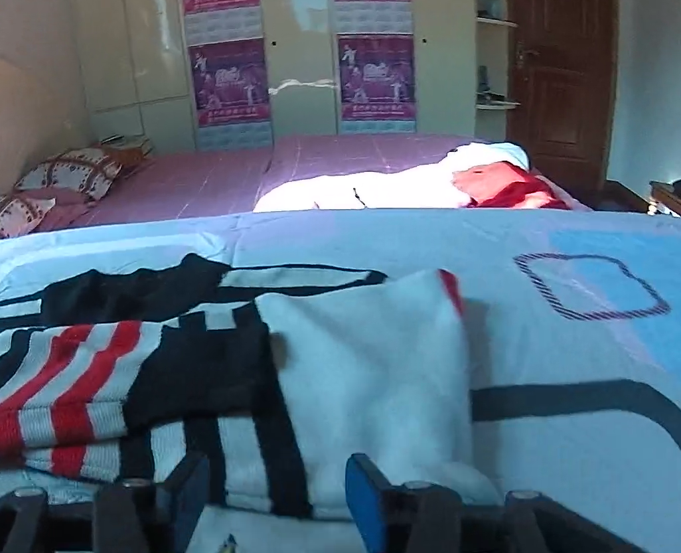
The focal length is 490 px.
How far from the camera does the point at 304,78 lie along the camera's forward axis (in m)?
2.44

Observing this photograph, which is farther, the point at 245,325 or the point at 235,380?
the point at 245,325

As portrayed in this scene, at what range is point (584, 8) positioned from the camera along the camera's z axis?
271.9cm

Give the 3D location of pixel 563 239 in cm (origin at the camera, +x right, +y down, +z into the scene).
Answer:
(22.0, -4.2, 45.3)

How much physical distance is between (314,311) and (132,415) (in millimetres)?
129

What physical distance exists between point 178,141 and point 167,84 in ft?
1.06

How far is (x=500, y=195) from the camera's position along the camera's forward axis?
126.6cm

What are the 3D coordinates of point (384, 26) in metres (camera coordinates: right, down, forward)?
(0.257, -1.308, 2.336)

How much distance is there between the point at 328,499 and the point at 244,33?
252.8cm

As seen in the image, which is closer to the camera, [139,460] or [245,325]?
[139,460]

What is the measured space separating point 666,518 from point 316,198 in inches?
45.23

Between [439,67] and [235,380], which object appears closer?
[235,380]

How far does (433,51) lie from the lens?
7.951ft

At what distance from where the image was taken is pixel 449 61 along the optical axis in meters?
2.46

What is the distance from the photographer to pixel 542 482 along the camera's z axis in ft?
0.69

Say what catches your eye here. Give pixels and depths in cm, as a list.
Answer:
- sweater (358, 374): 25.8 cm
- striped sleeve (40, 407): 22.5 cm

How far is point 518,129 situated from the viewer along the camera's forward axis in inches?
122.88

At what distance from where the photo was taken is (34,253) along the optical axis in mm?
459
